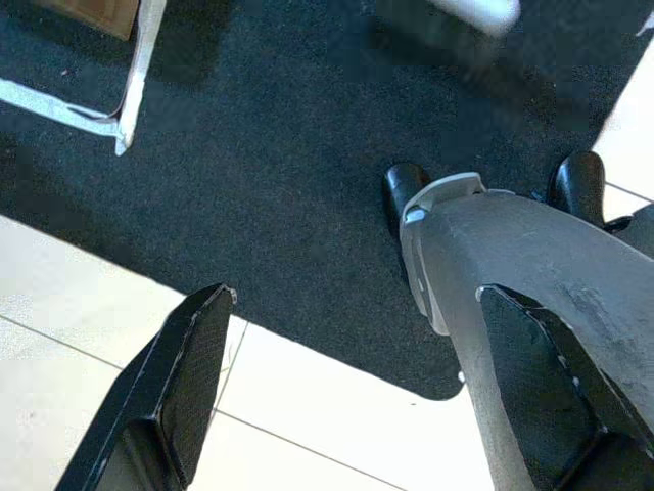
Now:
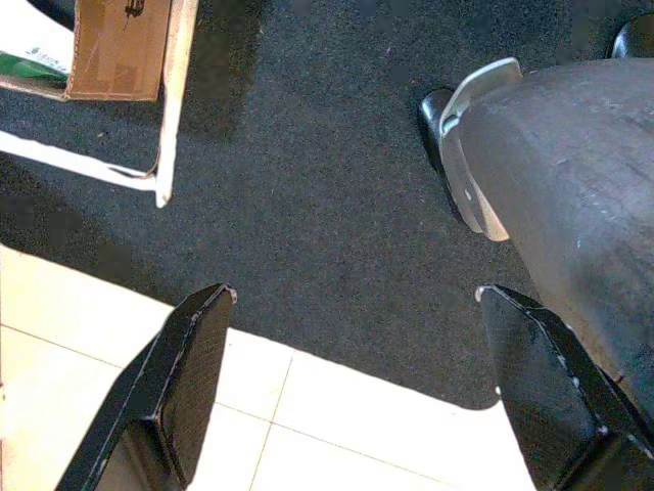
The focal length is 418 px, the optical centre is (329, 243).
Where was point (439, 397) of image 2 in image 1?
[399, 383]
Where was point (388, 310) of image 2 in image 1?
[350, 282]
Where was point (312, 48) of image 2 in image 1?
[289, 1]
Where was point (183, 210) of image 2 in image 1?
[143, 159]
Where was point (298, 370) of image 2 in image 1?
[251, 343]
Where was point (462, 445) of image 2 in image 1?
[421, 441]
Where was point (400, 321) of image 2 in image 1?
[361, 295]
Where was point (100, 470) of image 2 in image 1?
on the gripper
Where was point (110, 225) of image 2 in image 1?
[63, 171]
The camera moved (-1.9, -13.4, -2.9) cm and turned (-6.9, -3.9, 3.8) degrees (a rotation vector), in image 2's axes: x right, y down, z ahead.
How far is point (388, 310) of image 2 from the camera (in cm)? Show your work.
In image 1: (350, 282)
Lens distortion: small
With the camera's turn undone = (350, 282) rotated by (6.9, 3.9, -3.8) degrees = (379, 229)
Disparity in y = 229 - 310 = -81 px
Pixels from centre = 229 - 243 = -14 px
Depth = (focal length * move down - pixels from centre * move ahead) / disparity = (418 * (-13.4) - (-14) * (-2.9)) / (-81) = (-5601.2 - 40.6) / (-81) = -5641.8 / (-81) = 69.7 cm
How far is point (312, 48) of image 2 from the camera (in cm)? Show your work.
In image 1: (289, 1)
Lens distortion: small
With the camera's turn undone = (289, 1) rotated by (6.9, 3.9, -3.8) degrees = (297, -67)
Disparity in y = -67 - 48 = -115 px
Pixels from centre = -67 - 243 = -310 px
Depth = (focal length * move down - pixels from centre * move ahead) / disparity = (418 * (-13.4) - (-310) * (-2.9)) / (-115) = (-5601.2 - 899) / (-115) = -6500.2 / (-115) = 56.5 cm
